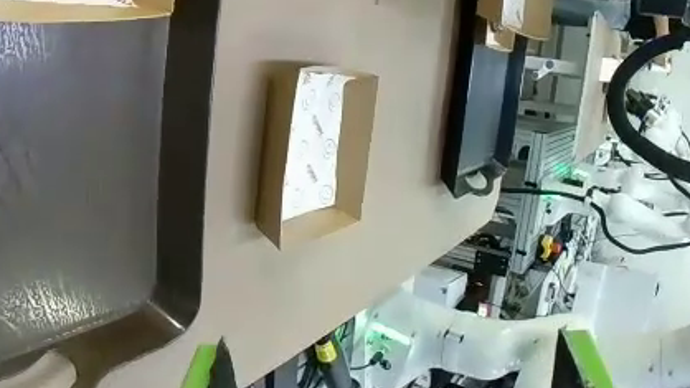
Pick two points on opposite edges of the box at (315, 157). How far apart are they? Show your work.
Real span ≈ 15.1 cm
Edge pixels: (306, 239), (325, 67)
Span in pixels = √((325 - 306)² + (239 - 67)²) = 173 px
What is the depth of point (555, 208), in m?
2.677
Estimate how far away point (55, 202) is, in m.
0.293
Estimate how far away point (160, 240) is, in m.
0.373
